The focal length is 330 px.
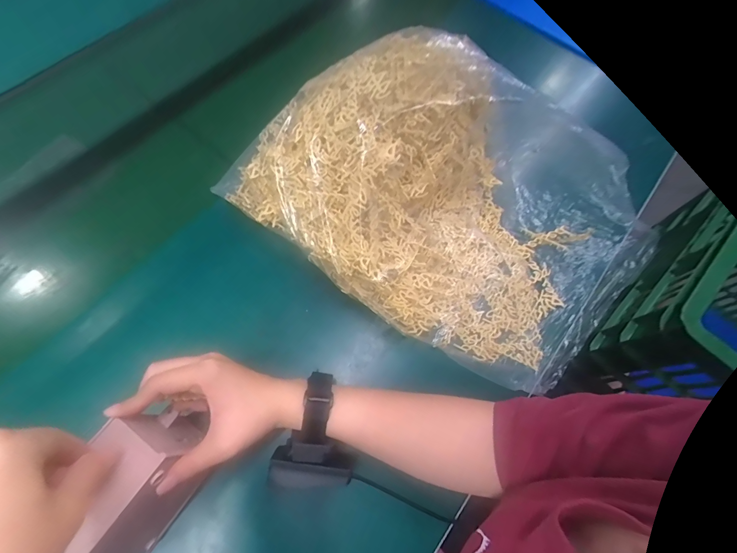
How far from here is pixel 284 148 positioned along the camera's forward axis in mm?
350

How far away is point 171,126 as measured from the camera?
491 mm

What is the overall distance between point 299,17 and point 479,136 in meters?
1.08

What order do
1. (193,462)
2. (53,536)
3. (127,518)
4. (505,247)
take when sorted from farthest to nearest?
(505,247) > (127,518) > (193,462) > (53,536)

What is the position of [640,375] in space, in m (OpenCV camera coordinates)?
(0.344, 0.125, 0.418)

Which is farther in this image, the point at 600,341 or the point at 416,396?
the point at 600,341

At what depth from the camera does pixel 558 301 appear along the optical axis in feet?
1.29

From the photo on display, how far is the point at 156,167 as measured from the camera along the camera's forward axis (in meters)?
0.50

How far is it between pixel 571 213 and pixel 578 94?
336 millimetres

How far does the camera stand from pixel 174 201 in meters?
0.51

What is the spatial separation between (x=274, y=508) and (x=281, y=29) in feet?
4.55

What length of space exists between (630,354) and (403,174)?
0.35 m

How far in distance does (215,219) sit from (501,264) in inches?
15.02

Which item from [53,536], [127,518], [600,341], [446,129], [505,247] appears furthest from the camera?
[600,341]

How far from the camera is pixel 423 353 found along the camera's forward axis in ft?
1.18

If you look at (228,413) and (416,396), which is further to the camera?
(416,396)

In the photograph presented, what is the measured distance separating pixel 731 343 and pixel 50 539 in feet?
1.65

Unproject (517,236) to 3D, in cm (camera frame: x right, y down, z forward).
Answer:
(19.5, -5.2, 43.1)

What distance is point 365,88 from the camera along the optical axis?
319mm

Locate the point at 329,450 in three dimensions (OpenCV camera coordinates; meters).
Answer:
(-0.033, 0.149, 0.282)

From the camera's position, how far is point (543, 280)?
40.1cm

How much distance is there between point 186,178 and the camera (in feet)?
1.66
